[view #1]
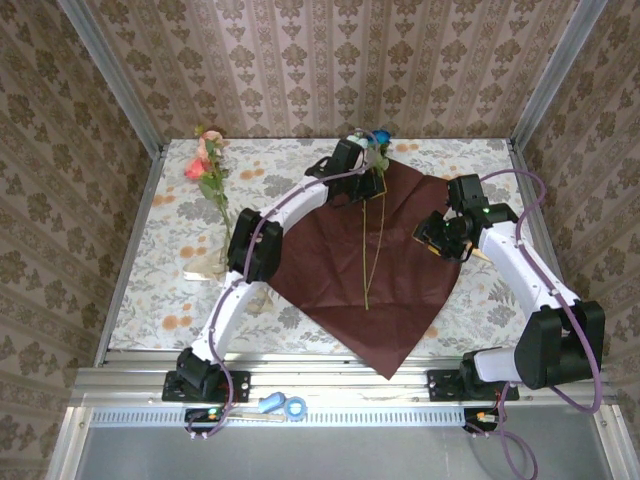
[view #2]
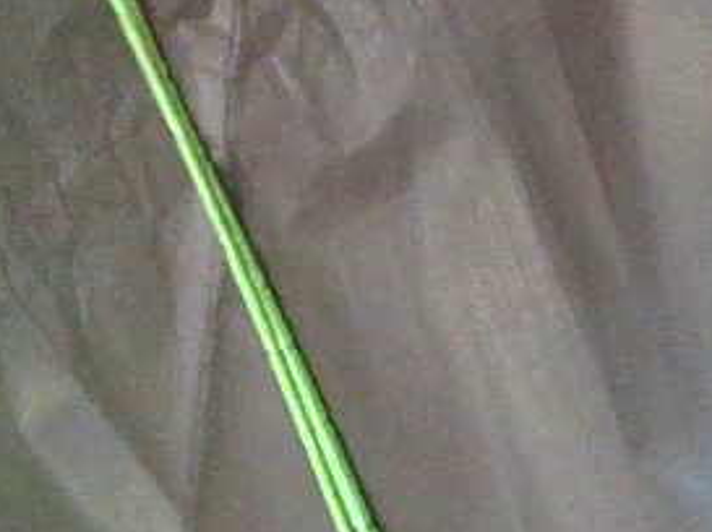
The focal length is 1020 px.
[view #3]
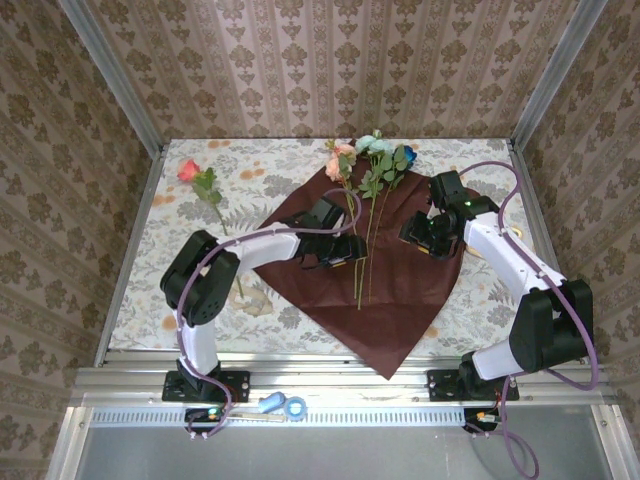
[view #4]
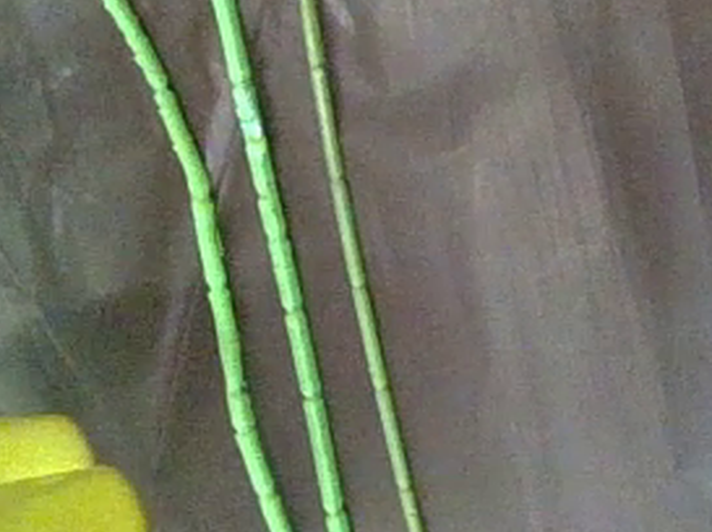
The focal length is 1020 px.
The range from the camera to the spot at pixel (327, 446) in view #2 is twenty-eight centimetres.
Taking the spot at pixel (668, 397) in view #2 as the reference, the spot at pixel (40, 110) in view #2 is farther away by nine centimetres.
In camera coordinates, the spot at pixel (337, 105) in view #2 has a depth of twenty-five centimetres.
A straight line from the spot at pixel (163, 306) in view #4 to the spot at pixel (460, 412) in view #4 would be nine centimetres long.
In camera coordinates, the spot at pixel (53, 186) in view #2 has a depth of thirty-one centimetres.
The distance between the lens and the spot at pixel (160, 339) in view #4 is twenty-seven centimetres.
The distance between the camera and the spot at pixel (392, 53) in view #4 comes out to twenty-two centimetres.
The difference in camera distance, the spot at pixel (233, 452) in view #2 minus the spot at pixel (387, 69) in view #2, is six centimetres.
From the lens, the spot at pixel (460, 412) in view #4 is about twenty-three centimetres away.
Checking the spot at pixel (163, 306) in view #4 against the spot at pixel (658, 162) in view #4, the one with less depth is the spot at pixel (658, 162) in view #4.
